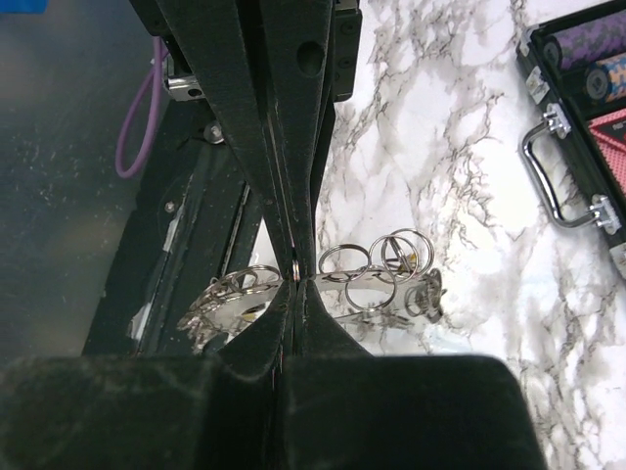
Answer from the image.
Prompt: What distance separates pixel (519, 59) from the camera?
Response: 0.388 m

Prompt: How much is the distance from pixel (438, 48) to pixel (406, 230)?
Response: 0.216 m

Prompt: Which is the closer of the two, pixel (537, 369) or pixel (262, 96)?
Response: pixel (262, 96)

